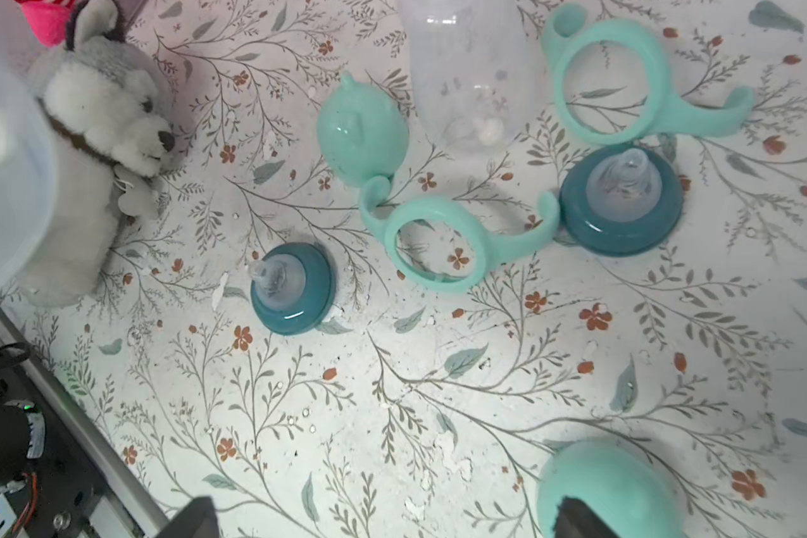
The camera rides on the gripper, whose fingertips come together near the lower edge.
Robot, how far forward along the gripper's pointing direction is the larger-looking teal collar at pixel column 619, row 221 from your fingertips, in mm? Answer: around 176 mm
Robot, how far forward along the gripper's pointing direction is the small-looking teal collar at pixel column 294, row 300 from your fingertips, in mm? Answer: around 206 mm
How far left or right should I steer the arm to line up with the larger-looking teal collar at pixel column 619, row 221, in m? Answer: right: 0.134 m
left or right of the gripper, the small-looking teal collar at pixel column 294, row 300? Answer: left
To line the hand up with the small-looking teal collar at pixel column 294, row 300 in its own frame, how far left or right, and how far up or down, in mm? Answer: left: 69 mm; down: 59 mm
